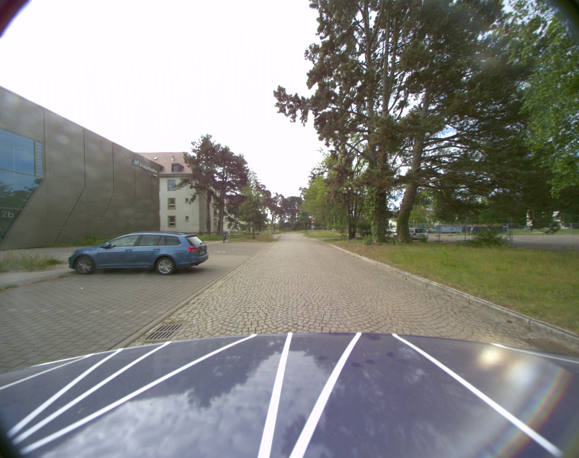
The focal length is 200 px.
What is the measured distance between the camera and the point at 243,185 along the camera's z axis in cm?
3802

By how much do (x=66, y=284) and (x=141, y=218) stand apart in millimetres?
20474

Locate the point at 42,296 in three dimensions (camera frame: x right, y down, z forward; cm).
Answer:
(-633, 167, 519)

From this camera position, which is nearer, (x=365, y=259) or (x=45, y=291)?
(x=45, y=291)

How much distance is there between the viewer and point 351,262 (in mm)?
10433

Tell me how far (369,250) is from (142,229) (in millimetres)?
24834

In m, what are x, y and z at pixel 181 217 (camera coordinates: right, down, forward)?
(-20.77, -2.58, 38.72)

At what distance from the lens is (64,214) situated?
15.5m

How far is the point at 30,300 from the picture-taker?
4.86 metres

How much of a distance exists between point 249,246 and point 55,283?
553 inches

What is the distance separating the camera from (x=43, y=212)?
46.5ft

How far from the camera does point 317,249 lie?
53.6ft

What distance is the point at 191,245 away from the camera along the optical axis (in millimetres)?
7471

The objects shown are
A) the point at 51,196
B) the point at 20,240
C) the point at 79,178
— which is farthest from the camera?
the point at 79,178

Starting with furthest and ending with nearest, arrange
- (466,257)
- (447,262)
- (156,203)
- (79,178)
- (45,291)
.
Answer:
1. (156,203)
2. (79,178)
3. (466,257)
4. (447,262)
5. (45,291)

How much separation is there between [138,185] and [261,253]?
18671 millimetres

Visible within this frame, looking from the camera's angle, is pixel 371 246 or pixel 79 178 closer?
pixel 371 246

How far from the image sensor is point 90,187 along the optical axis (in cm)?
1761

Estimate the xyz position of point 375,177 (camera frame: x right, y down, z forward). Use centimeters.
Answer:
(350, -220, 838)

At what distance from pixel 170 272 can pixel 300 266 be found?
497cm

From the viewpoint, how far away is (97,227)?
1817cm

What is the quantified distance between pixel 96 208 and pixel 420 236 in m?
30.3
